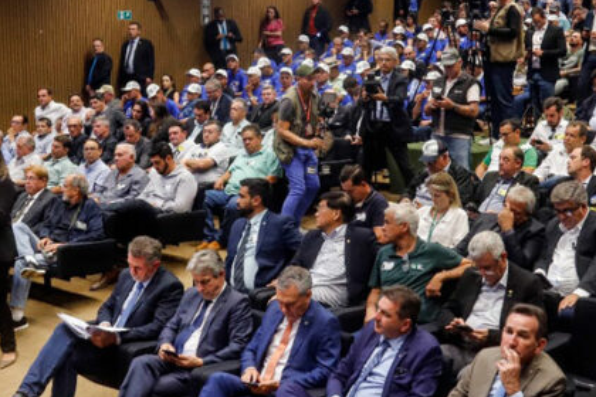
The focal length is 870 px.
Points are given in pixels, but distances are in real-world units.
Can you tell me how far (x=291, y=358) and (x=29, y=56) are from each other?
9.58 m

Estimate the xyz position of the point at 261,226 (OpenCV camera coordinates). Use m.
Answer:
(-0.22, 0.17, 5.32)

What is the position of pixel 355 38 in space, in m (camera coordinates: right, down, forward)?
(1.01, -2.79, 15.03)

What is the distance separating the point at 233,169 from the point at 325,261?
104 inches

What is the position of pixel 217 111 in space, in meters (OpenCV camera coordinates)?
(-0.89, -0.99, 9.83)

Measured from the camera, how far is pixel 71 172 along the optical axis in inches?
318

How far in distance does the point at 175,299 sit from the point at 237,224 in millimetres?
899

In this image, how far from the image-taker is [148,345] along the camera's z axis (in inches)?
173

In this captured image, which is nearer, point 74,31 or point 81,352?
point 81,352

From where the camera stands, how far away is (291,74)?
10.6 m

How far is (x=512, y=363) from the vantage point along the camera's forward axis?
3.18 meters

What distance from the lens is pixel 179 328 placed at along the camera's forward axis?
4438mm

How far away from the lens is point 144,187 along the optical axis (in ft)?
24.3

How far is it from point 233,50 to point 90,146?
6.97 meters

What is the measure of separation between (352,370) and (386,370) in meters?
0.19

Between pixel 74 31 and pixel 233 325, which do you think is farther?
pixel 74 31

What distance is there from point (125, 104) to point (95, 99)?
0.40m

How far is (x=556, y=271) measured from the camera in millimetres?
4644

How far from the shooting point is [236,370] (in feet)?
13.3

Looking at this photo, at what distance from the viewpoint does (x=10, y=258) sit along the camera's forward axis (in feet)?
18.1
